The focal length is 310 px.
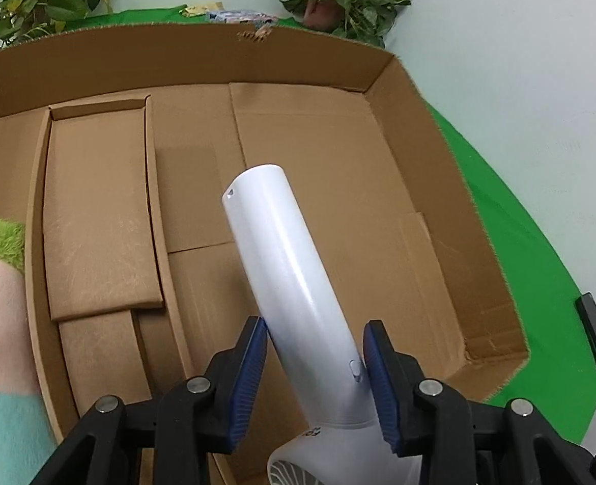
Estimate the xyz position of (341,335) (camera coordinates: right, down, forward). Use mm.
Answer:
(16, 35, 115)

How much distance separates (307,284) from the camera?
0.120 metres

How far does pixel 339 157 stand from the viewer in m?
0.293

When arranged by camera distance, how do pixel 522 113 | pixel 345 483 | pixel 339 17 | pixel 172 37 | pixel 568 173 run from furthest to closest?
pixel 339 17, pixel 522 113, pixel 568 173, pixel 172 37, pixel 345 483

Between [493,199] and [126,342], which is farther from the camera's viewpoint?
[493,199]

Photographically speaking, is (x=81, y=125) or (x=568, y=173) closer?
(x=81, y=125)

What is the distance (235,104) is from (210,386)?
25.8cm

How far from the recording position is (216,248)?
21.9 centimetres

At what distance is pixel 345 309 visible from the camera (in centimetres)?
23.7

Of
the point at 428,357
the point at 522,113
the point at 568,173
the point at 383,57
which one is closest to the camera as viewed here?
the point at 428,357

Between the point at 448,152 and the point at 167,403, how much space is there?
0.947ft

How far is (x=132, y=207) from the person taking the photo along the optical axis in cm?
16.2

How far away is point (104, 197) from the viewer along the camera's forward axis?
0.156m

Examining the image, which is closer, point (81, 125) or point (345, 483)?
point (345, 483)

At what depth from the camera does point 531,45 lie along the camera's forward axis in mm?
426

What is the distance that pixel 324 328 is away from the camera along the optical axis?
114 mm

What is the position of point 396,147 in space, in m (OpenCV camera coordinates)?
(0.106, -0.102, 0.316)

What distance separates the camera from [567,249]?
0.463 metres

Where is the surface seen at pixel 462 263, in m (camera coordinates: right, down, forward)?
(0.153, 0.020, 0.264)

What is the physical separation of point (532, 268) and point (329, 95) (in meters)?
0.426

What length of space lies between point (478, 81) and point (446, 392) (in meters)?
0.768

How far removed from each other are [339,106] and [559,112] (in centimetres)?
49.8

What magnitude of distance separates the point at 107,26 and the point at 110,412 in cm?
26.3
